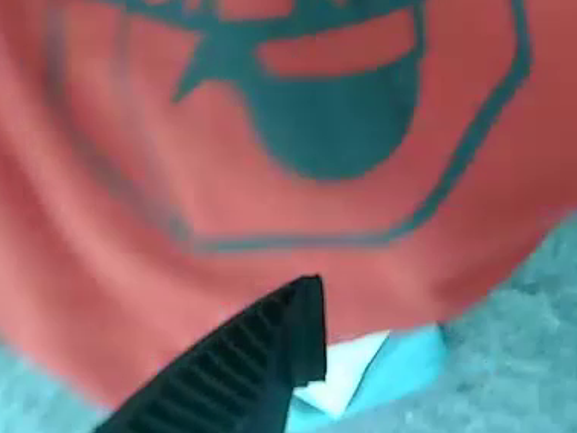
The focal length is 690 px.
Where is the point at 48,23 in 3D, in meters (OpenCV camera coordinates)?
(-0.076, -0.062, 0.227)

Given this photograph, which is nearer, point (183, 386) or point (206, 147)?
point (183, 386)

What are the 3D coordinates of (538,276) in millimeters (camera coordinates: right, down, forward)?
(82, 20, 220)

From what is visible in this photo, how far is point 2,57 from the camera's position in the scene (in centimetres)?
22.9

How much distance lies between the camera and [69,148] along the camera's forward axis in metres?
0.229

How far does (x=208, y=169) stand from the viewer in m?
0.215

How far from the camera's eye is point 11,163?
0.235m

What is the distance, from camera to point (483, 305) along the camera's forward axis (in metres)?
0.228

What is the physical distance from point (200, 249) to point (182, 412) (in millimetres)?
124

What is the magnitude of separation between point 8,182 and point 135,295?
0.183ft

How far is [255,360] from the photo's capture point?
11.0 cm

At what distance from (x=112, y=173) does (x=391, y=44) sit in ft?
0.329

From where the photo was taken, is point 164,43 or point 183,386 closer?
point 183,386

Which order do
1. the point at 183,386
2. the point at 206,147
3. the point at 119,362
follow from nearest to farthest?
the point at 183,386
the point at 206,147
the point at 119,362

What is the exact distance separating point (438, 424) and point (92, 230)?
135 millimetres

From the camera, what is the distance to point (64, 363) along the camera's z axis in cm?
24.2

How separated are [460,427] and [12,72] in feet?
0.626

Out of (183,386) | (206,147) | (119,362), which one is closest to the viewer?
(183,386)

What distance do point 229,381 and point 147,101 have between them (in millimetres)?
135

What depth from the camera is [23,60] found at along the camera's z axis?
0.750ft

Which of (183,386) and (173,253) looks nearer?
(183,386)

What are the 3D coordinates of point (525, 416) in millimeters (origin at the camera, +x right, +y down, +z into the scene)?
(81, 69, 234)

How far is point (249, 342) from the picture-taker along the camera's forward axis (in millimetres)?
114
